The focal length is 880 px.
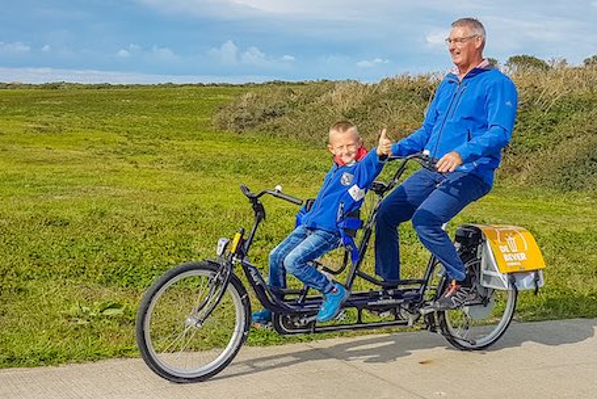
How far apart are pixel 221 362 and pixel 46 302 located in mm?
2376

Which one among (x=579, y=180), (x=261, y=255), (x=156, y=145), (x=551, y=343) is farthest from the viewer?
(x=156, y=145)

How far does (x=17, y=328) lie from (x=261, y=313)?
6.34 ft

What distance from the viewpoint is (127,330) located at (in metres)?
6.52

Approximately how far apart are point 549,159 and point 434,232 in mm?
16958

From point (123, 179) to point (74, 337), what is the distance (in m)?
13.3

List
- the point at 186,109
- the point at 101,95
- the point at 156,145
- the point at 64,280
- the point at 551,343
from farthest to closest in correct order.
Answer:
1. the point at 101,95
2. the point at 186,109
3. the point at 156,145
4. the point at 64,280
5. the point at 551,343

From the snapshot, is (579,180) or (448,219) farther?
(579,180)

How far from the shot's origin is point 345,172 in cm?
558

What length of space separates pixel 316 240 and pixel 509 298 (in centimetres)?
188

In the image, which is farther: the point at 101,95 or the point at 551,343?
the point at 101,95

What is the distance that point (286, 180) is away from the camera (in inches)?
818

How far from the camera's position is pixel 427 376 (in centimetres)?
562

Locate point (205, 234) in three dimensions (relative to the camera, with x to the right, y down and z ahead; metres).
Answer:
(-1.18, 0.44, 11.21)

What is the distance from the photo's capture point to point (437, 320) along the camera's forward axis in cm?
626

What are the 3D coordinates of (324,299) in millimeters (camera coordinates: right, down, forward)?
(170, 649, 5689)

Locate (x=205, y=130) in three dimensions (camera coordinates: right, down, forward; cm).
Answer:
(-422, -312, 4009)

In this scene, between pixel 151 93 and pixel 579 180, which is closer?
pixel 579 180

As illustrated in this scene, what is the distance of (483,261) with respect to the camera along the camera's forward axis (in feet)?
20.7

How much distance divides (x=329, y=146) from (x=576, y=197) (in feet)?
49.8

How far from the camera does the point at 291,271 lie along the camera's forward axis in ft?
18.2

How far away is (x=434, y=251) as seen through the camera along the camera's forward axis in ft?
19.7

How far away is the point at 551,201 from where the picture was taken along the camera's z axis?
61.7ft
